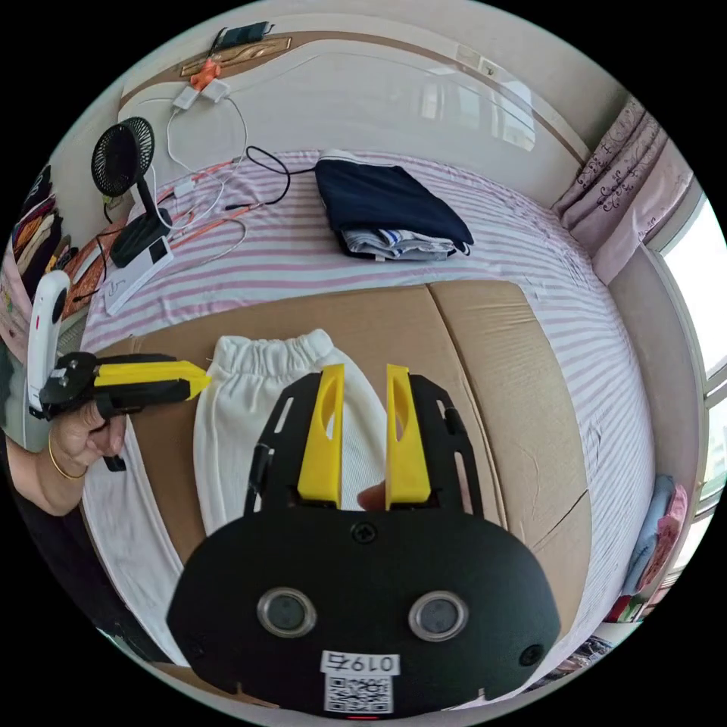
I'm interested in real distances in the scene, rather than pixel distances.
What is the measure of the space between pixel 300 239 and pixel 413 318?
315mm

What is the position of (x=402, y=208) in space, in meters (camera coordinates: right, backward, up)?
(0.093, -0.406, 0.370)

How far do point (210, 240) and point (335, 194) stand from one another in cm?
32.5

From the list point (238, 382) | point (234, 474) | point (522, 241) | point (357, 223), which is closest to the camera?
point (234, 474)

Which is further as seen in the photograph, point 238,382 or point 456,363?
point 456,363

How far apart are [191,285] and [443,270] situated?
0.574 meters

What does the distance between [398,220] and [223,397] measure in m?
0.448

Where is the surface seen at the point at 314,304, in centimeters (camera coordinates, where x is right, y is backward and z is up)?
(-8.4, -36.5, 11.6)

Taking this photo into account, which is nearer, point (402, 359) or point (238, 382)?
point (238, 382)

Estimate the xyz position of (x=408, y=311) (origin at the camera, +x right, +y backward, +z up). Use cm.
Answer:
(9.0, -39.9, 11.3)

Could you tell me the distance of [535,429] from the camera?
14.15 inches

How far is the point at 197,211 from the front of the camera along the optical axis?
0.421 m

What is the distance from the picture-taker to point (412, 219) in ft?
1.258

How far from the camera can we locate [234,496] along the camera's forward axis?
0.220 m

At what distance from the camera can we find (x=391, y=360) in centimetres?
35.5

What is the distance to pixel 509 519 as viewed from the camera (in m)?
0.287

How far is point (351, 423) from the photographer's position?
29.9cm

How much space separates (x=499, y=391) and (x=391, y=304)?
276 millimetres

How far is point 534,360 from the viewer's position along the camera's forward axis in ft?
1.386

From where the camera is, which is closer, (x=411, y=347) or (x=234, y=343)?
(x=234, y=343)

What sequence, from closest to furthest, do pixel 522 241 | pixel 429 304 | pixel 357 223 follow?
pixel 357 223 < pixel 429 304 < pixel 522 241

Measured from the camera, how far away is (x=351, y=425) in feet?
0.979

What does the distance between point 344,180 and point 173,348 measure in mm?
565
